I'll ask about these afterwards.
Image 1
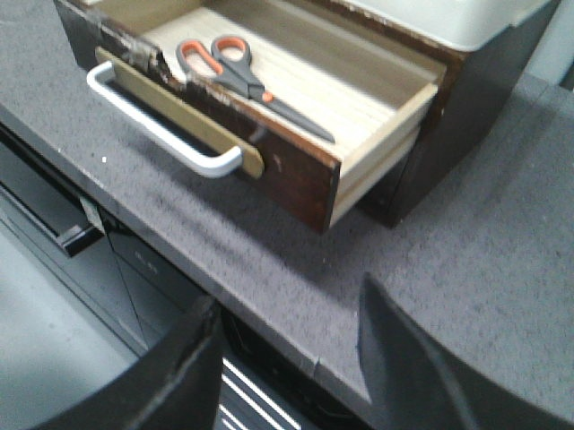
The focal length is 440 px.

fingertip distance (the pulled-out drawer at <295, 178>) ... 0.20 m
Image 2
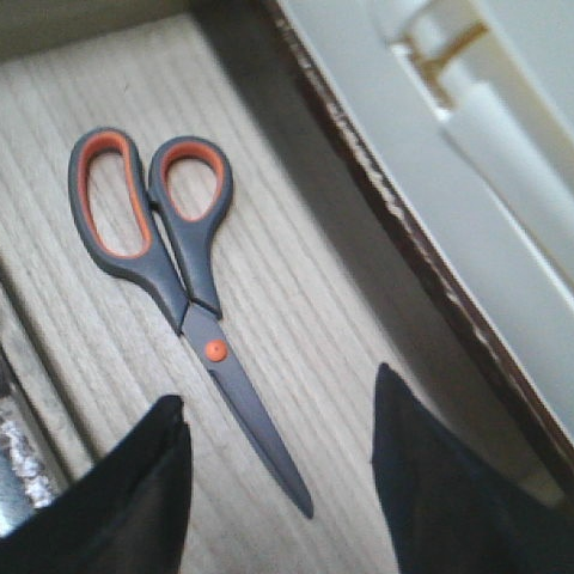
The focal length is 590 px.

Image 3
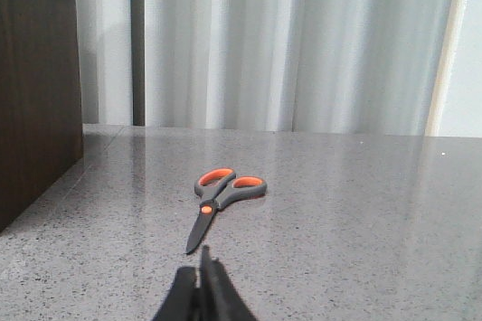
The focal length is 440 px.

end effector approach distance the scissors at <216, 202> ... 0.32 m
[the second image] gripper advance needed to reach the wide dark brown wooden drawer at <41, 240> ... 0.15 m
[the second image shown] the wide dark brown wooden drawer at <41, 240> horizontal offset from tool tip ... 0.11 m to the left
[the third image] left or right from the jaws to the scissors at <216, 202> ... Right
